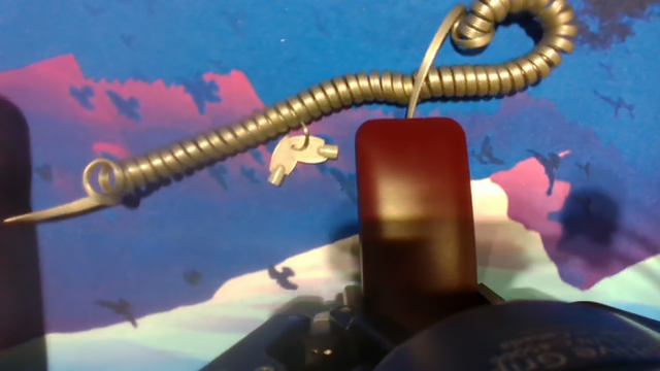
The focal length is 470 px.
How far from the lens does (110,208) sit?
219 mm

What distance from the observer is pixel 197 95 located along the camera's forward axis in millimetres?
214

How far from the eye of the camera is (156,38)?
211 mm

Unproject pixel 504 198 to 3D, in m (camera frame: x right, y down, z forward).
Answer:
(0.080, 0.005, 0.222)

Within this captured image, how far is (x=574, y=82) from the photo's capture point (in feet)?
0.709

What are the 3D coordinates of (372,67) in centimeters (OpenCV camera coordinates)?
(1.7, -5.5, 21.4)

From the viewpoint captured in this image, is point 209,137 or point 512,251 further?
point 512,251

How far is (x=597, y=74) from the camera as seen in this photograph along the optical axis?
0.216 meters

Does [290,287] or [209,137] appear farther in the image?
[290,287]

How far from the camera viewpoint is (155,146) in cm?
21.6

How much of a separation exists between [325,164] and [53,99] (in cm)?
12.7

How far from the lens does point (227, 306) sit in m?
0.226

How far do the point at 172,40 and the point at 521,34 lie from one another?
15.8cm

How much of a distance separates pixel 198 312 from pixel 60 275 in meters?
0.067

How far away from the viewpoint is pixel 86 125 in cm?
21.4

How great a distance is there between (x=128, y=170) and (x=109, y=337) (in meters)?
0.089

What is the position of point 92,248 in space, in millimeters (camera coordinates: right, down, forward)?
(-115, 29, 221)

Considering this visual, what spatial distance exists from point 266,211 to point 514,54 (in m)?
0.135

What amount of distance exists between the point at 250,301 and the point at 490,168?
13.1 cm

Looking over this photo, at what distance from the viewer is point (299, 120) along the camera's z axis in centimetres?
20.7
